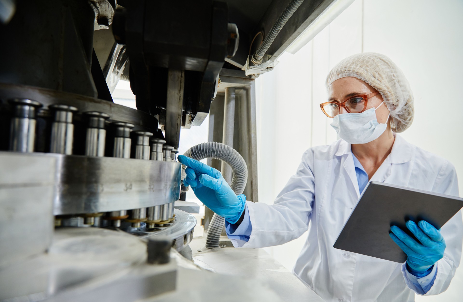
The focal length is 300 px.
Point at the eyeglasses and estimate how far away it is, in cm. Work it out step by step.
Pixel: (347, 105)
Edge pixels: (322, 110), (378, 93)
Apparent span = √((378 − 322)² + (110 − 93)²) = 59 px
Actual span ≈ 13.5 cm
Depth = focal length × actual span ÷ apparent span = 300 × 13.5 ÷ 59 = 68.6 cm
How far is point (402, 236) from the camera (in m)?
0.511
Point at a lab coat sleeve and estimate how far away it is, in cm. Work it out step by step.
Pixel: (283, 210)
Edge pixels: (254, 246), (312, 151)
Apparent span = √((312 − 254)² + (246 − 151)²) = 111 px
Actual span ≈ 25.4 cm
Depth = focal length × actual span ÷ apparent span = 300 × 25.4 ÷ 111 = 68.6 cm
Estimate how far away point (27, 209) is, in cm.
24.4
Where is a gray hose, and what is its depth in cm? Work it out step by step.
Pixel: (235, 180)
Edge pixels: (217, 246), (221, 143)
Apparent span = √((221 − 217)² + (246 − 143)²) = 103 px
Actual span ≈ 24.6 cm
Depth = focal length × actual span ÷ apparent span = 300 × 24.6 ÷ 103 = 71.7 cm
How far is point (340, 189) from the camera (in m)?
0.691
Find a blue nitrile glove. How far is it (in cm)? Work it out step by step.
Pixel: (212, 189)
Edge pixels: (178, 155), (240, 216)
Apparent span = √((240 − 178)² + (216 − 155)²) = 87 px
Actual span ≈ 16.8 cm
Depth = focal length × actual span ÷ apparent span = 300 × 16.8 ÷ 87 = 57.9 cm
